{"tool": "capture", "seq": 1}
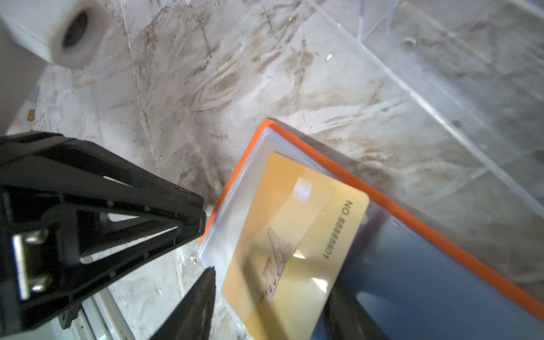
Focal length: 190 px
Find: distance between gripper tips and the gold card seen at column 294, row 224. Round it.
approximately 3 centimeters
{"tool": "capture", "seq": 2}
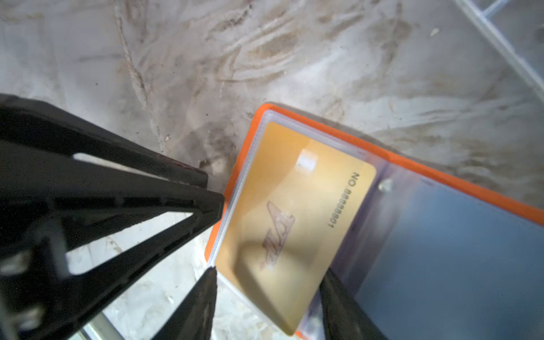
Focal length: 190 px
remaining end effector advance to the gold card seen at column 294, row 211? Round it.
approximately 1 centimeter
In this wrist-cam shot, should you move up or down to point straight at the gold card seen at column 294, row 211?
up
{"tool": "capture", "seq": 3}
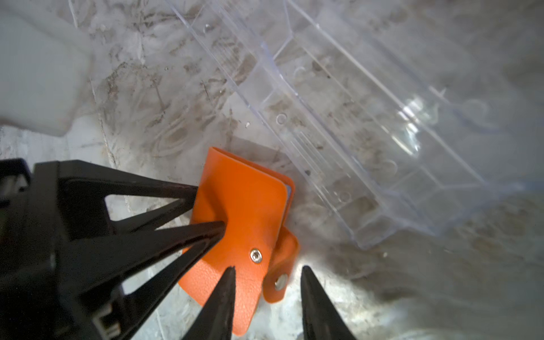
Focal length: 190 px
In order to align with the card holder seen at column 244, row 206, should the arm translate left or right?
left
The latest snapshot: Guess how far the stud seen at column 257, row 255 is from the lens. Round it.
approximately 12 centimeters
